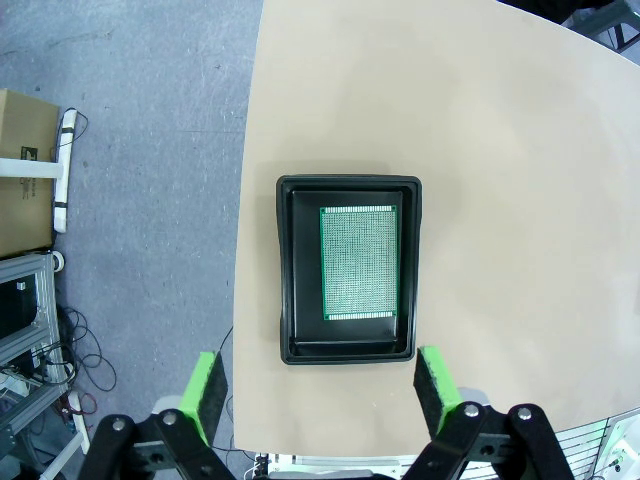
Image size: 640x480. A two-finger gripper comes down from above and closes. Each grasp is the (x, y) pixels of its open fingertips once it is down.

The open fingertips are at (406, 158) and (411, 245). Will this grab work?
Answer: No

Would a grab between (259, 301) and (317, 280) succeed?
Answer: Yes

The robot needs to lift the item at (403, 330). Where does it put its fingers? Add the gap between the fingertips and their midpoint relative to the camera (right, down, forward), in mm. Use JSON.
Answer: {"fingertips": [[351, 270], [421, 268]], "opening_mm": 75, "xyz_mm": [70, 25, 370]}

